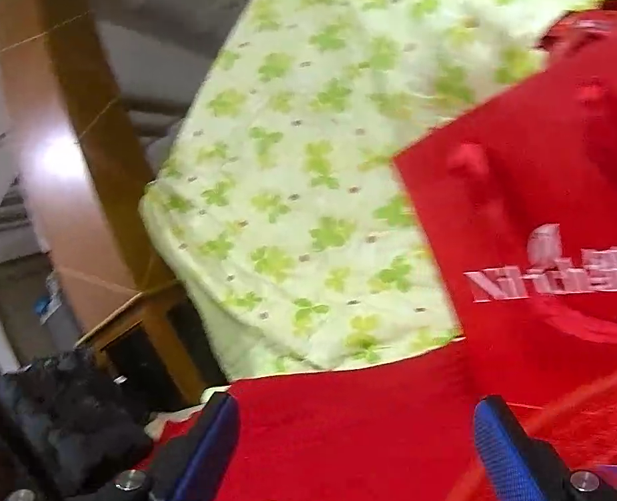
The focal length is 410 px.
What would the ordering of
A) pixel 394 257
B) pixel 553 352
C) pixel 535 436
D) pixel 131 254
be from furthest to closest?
pixel 131 254 → pixel 394 257 → pixel 553 352 → pixel 535 436

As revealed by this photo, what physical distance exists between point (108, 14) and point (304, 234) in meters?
2.404

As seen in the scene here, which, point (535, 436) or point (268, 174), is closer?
point (535, 436)

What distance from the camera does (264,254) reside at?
3.934 ft

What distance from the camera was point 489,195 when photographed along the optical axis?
0.296 metres

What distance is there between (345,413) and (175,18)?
330.6 cm

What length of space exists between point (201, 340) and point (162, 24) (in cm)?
269.3

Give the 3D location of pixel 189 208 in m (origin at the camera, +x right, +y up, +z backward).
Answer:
(-0.393, 0.141, -1.314)

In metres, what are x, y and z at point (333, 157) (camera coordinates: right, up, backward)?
(0.067, 0.259, -1.119)

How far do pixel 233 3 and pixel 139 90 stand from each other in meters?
1.105

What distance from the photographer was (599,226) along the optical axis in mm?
234

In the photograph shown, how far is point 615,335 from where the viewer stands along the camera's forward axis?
0.773 ft

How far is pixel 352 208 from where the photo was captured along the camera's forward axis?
1112 mm

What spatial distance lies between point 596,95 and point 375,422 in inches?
21.71

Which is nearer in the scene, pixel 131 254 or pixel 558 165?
pixel 558 165

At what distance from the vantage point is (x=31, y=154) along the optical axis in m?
1.310

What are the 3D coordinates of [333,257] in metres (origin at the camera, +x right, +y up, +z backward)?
(0.070, -0.019, -1.127)

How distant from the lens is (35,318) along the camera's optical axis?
157.69 inches

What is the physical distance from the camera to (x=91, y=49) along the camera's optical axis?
146.3 centimetres

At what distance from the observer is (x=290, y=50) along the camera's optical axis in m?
1.144

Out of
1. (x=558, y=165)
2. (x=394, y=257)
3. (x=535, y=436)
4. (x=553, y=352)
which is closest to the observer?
(x=535, y=436)

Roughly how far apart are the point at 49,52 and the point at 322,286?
139.3cm

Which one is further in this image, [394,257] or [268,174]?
[268,174]
